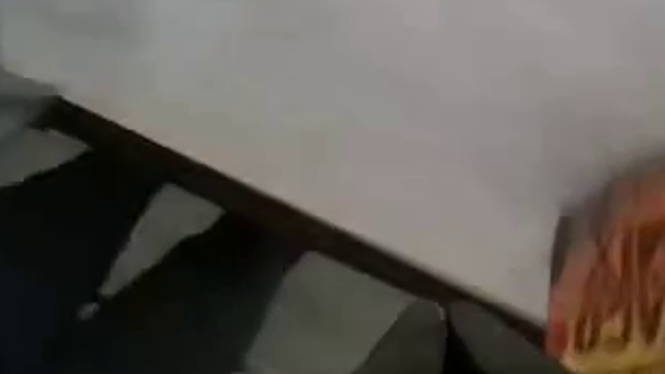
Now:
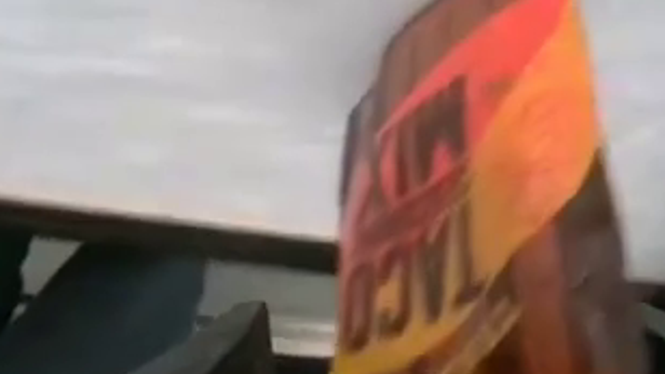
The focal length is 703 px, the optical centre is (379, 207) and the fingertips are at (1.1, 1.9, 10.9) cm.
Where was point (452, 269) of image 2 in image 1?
out of view
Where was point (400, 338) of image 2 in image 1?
[622, 353]
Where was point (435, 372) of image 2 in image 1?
out of view
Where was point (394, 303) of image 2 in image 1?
[617, 332]
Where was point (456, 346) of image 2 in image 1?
out of view
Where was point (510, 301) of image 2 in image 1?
out of view
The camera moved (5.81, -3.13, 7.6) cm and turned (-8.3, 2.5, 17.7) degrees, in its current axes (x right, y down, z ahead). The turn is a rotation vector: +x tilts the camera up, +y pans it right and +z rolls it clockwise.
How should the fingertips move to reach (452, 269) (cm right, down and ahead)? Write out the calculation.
Match in image 1: out of view, so can't triangulate
Depth ≈ 11.7 cm
Right of the camera = (x - centre x) · depth / focal length = (452 - 379) · 11.7 / 703 = 1.2 cm
Down from the camera = (y - centre y) · depth / focal length = (269 - 207) · 11.7 / 703 = 1.0 cm
From the fingertips = (right, down, depth) - fingertips = (1.2, 1.0, 11.7) - (1.1, 1.9, 10.9) = (0.1, -0.9, 0.8) cm
Would closing now pinch that exact spot? maybe
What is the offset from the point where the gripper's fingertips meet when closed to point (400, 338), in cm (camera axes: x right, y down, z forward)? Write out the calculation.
Match in image 1: (622, 353)
Lens distortion: small
With the camera's turn undone = (622, 353) rotated by (8.3, -2.5, -17.7) degrees = (602, 176)
Disparity in x = 602 - 400 = 202 px
Pixels from centre = 602 - 379 = 223 px
Depth = (focal length · move right - pixels from centre · move ahead) / disparity = (703 · 5.81 - 223 · 7.6) / 202 = (4084.43 - 1694.8) / 202 = 2389.63 / 202 = 11.8 cm
Right of the camera = (x - centre x) · depth / focal length = (400 - 379) · 11.8 / 703 = 0.4 cm
Down from the camera = (y - centre y) · depth / focal length = (338 - 207) · 11.8 / 703 = 2.2 cm
From the fingertips = (right, down, depth) - fingertips = (0.4, 2.2, 11.8) - (1.1, 1.9, 10.9) = (-0.7, 0.3, 0.9) cm
Would closing now pinch that exact spot? maybe
